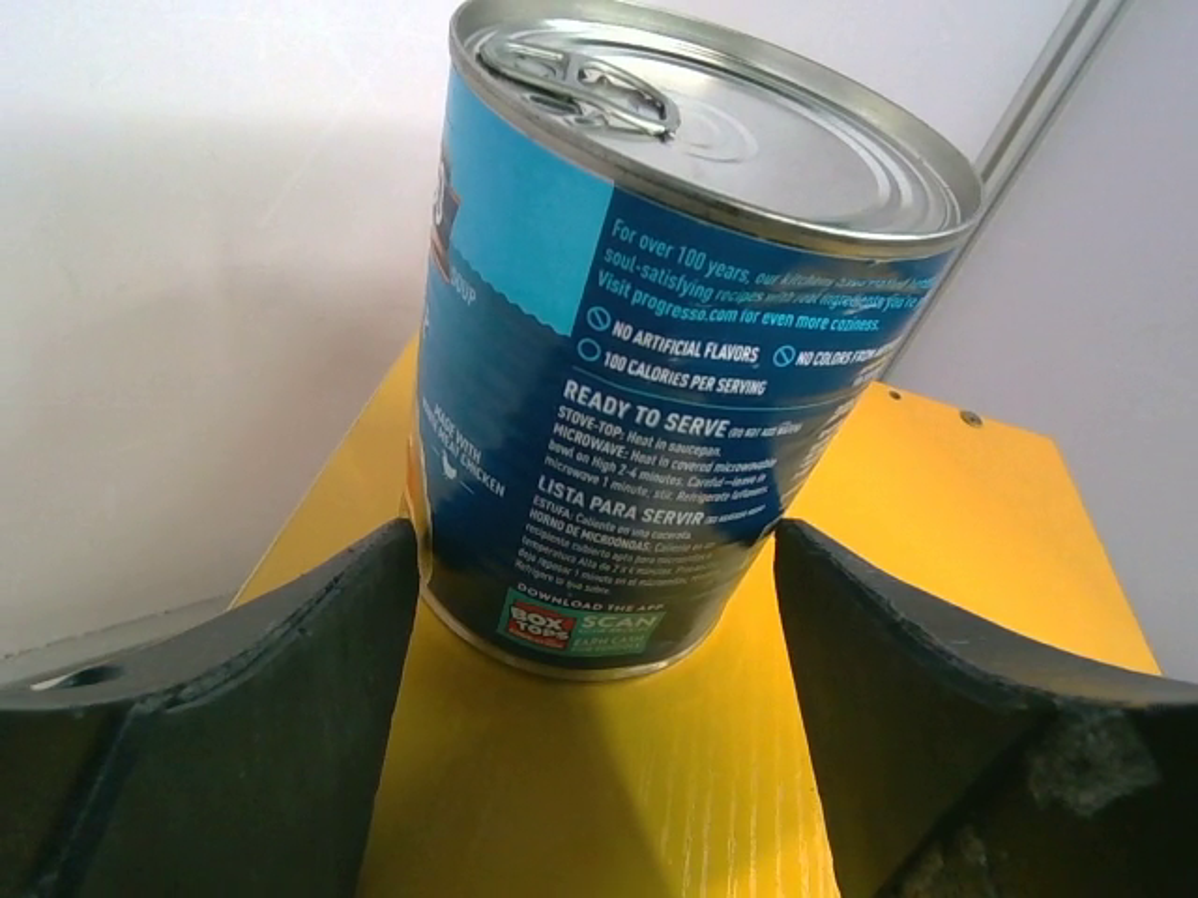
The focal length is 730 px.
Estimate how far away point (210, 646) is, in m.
0.086
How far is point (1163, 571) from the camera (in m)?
0.617
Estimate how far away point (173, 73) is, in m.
0.294
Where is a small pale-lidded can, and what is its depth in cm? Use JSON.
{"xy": [697, 232], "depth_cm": 8.8}
